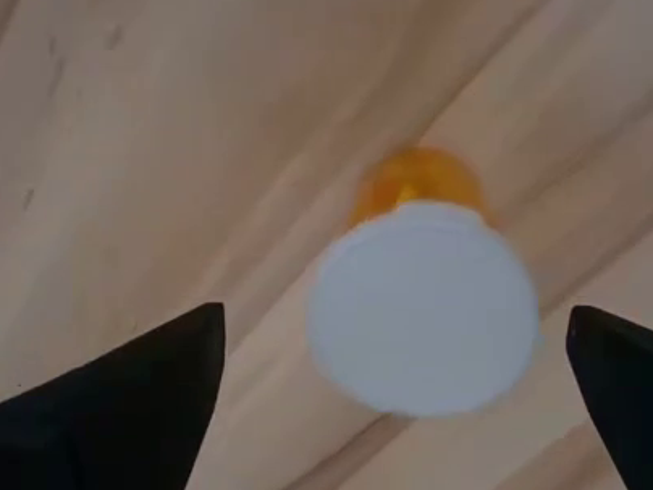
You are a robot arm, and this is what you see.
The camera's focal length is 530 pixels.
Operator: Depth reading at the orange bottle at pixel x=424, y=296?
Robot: 9.8 centimetres
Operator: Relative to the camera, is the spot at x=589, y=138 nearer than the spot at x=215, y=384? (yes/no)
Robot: no
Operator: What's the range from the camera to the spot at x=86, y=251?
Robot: 18.1 centimetres
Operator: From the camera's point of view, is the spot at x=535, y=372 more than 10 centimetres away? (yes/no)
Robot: yes
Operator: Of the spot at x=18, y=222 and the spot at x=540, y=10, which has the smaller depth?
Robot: the spot at x=540, y=10
